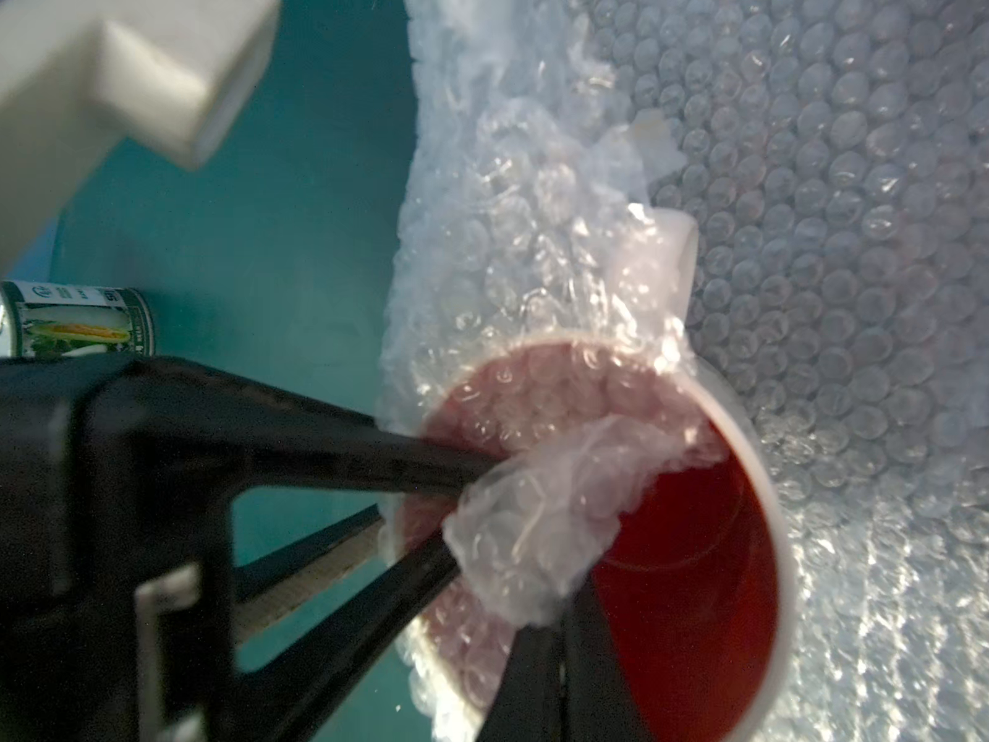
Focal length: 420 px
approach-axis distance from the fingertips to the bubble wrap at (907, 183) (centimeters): 6.9
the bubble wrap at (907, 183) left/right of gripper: right
